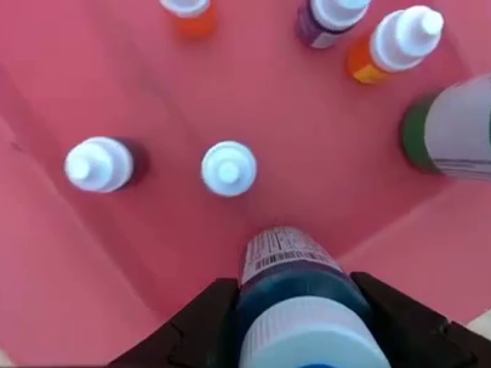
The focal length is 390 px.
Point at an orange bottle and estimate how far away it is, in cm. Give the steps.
Position in the image: (186, 20)
Edges: (172, 19), (216, 19)
Apparent span = 216 − 172 = 44 px
Real span ≈ 1.6 cm
Distance = focal length × real span / apparent span = 390 × 1.6 / 44 = 14.2 cm
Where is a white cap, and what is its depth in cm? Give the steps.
Position in the image: (100, 159)
Edges: (64, 164), (132, 164)
Apparent span = 132 − 64 = 68 px
Real span ≈ 2.2 cm
Distance = focal length × real span / apparent span = 390 × 2.2 / 68 = 12.6 cm
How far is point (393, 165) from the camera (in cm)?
16.7
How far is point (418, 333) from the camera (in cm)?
7.0
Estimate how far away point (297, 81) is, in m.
0.158
